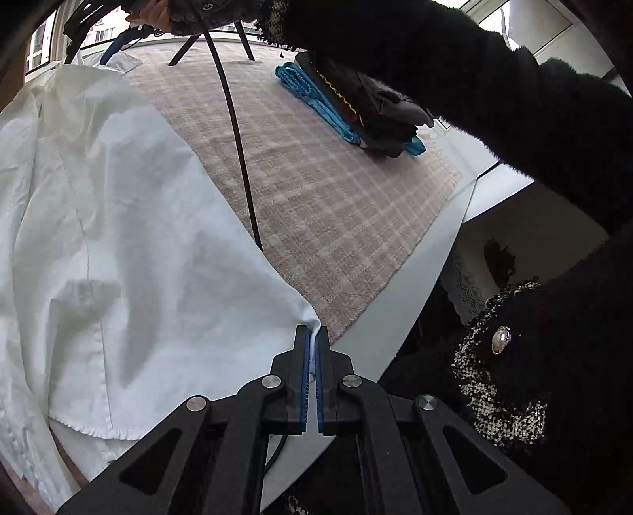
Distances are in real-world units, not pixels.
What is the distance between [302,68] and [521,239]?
35.92 inches

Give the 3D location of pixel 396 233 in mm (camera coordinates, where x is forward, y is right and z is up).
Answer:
(322, 114, 49)

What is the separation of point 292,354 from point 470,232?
2.877ft

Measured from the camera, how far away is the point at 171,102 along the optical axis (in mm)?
222

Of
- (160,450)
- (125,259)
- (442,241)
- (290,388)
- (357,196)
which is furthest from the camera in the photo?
(442,241)

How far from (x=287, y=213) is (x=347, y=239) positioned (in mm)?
72

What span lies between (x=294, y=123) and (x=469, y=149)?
128.5 cm

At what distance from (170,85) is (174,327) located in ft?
1.128

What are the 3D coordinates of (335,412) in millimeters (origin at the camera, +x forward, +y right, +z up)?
(65, 7, -44)

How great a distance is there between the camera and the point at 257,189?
9.15 inches

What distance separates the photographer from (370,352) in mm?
221

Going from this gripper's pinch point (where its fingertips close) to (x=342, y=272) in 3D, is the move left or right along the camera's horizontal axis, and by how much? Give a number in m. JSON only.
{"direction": "right", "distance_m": 0.029}

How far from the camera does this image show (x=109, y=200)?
121 millimetres

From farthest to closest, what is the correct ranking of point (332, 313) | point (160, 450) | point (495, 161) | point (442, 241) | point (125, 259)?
point (495, 161)
point (442, 241)
point (332, 313)
point (125, 259)
point (160, 450)

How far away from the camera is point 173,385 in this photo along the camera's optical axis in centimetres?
11.1

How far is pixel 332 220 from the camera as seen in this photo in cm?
26.7

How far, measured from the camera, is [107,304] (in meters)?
0.107

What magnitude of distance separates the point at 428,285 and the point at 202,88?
439 mm

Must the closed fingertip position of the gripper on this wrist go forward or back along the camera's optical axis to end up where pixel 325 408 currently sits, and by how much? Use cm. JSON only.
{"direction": "back", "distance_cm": 6.4}

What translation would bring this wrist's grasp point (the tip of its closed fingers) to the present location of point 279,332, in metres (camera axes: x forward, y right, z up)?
(0.012, -0.020, -0.003)

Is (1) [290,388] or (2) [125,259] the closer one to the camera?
(1) [290,388]

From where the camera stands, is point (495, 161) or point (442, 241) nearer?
point (442, 241)

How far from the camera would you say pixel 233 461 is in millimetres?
41

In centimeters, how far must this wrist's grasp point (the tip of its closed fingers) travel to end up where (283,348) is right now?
2.3

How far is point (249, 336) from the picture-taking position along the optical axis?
13.8 centimetres

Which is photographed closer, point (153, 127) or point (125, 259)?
point (125, 259)

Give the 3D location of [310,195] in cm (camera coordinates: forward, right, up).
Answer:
(26.7, -0.3, 8.3)
